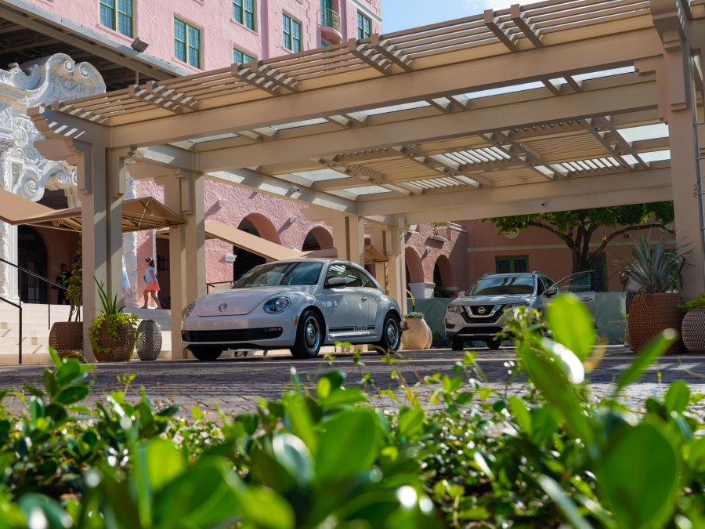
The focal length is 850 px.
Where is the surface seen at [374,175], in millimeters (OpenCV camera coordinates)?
(461, -1827, 17606)

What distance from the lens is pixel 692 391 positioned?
4.07 m

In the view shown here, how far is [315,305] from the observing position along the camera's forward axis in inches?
482

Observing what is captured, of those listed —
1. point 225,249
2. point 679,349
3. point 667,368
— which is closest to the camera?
point 667,368

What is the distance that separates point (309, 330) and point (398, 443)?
10.6m

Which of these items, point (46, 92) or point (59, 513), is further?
point (46, 92)

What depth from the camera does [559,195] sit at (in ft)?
62.6

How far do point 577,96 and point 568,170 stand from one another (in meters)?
6.51

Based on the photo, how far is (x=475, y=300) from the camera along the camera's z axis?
16477 mm

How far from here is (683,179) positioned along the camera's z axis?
32.5ft

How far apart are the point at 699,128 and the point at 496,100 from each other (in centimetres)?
337

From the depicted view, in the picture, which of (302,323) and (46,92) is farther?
(46,92)

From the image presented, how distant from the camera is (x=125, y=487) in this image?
0.70m

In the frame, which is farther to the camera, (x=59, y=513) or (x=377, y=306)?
(x=377, y=306)

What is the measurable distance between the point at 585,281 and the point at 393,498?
18641 millimetres

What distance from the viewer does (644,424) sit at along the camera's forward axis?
66cm

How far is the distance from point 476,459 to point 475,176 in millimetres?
17342

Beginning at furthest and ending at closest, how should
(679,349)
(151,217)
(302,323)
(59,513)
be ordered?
(151,217), (302,323), (679,349), (59,513)

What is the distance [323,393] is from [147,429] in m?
0.48

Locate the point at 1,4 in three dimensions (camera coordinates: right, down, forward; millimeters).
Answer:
(-8171, -6063, 19974)

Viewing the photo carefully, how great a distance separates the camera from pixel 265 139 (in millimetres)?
14594

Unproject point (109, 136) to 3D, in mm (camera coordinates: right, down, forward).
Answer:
(-3977, -2088, 13994)

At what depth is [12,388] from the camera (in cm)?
611
